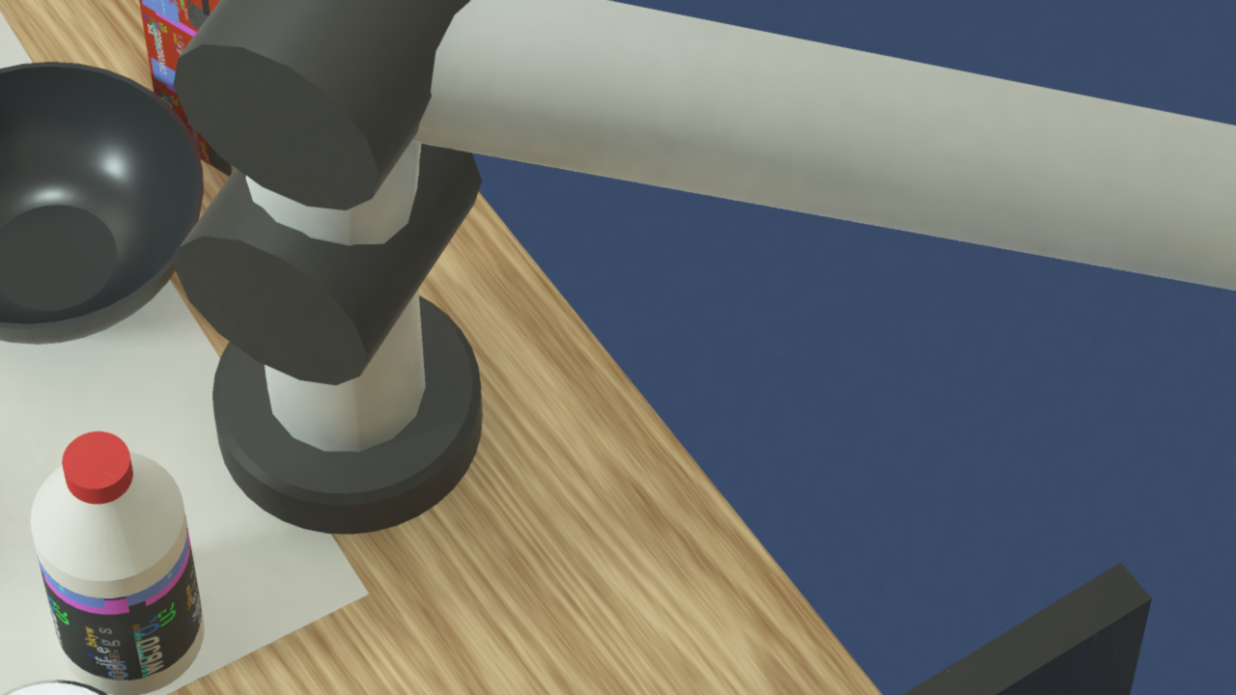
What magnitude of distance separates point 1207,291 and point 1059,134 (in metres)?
1.33

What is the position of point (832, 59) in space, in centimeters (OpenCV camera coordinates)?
(9.4, -12.6, 174.1)

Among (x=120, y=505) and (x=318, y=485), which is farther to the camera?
(x=318, y=485)

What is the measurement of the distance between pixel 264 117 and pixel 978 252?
1511mm

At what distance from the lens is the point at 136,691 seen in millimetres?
1860

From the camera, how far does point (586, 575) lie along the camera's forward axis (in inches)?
74.77

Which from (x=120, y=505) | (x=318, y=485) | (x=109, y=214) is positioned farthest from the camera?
(x=109, y=214)

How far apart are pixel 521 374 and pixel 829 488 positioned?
104.4cm

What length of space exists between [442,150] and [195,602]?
0.24m

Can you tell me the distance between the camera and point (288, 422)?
189.3 centimetres

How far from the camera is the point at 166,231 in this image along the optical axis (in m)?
1.99

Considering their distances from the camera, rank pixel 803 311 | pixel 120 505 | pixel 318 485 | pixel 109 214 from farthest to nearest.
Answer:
pixel 803 311, pixel 109 214, pixel 318 485, pixel 120 505

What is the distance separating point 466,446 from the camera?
1.91 m

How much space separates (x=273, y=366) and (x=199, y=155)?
0.18 metres

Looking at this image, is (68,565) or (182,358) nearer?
(68,565)

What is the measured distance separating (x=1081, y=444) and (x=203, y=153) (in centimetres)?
113.8

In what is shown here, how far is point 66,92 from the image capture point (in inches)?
78.79

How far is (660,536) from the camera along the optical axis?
1.91m

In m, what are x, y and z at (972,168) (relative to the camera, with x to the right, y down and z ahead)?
(0.156, -0.079, 1.756)

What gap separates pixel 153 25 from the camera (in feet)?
6.43

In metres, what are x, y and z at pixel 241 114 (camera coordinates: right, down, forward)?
(-0.156, -0.097, 1.657)

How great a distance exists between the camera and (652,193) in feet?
10.27
